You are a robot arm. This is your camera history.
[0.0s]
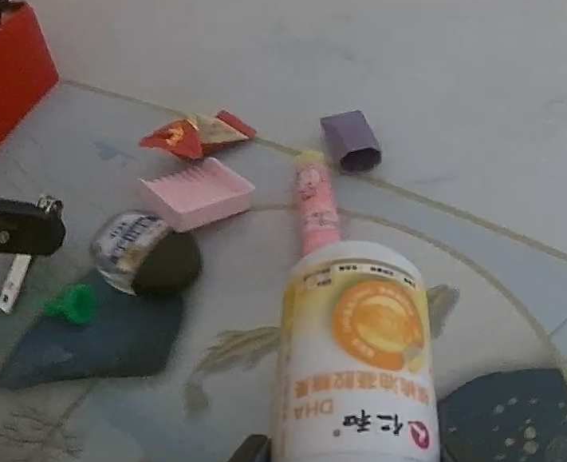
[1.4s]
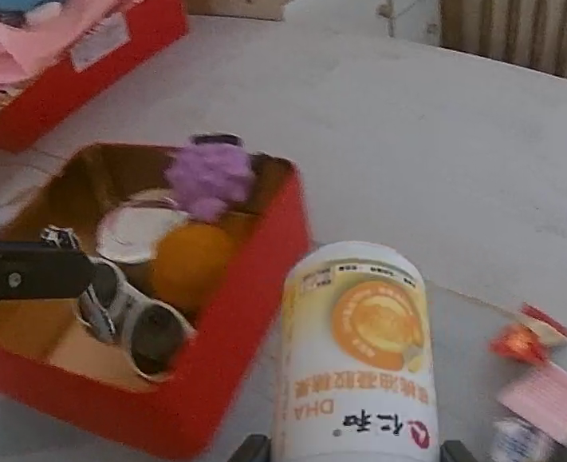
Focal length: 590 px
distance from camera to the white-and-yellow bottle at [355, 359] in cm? About 13 centimetres.
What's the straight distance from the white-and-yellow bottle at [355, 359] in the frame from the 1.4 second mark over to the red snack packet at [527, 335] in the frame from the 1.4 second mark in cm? About 20 centimetres.
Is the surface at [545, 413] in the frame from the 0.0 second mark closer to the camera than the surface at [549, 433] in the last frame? Yes.
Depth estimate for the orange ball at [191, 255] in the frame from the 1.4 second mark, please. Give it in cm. About 33 centimetres.
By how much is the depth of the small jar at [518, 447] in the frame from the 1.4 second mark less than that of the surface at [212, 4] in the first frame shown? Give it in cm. 18 centimetres.
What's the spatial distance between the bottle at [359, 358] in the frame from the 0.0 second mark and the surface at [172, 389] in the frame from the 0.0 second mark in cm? About 11 centimetres.
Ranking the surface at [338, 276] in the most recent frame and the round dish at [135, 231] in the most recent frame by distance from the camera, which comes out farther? The round dish at [135, 231] in the most recent frame.
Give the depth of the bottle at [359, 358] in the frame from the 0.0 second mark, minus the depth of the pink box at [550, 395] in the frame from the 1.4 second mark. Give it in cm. -14 centimetres.
